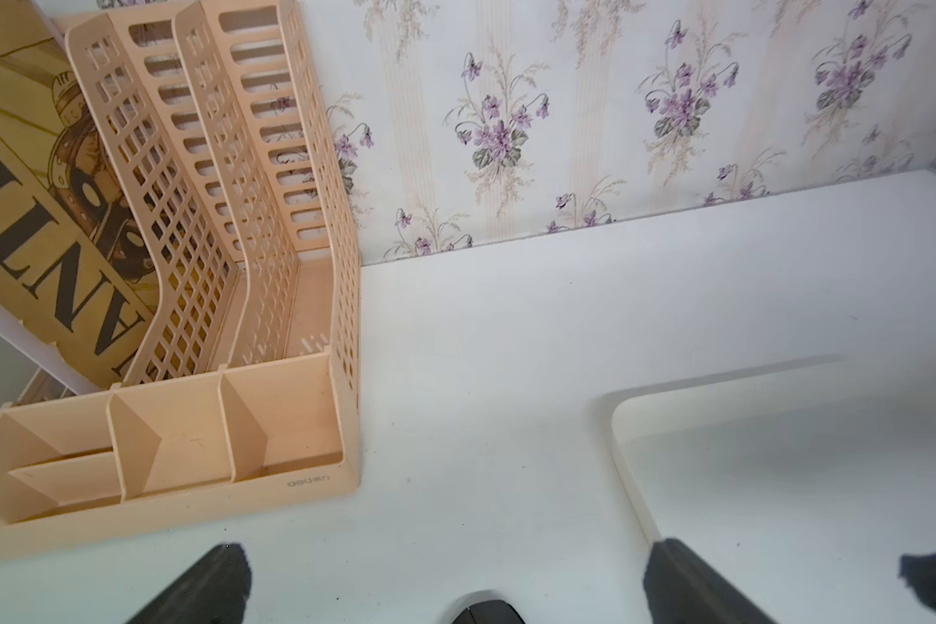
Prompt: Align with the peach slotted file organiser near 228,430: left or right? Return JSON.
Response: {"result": "left"}

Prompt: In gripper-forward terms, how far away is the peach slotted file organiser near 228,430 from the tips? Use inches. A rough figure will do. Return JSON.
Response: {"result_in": 7}

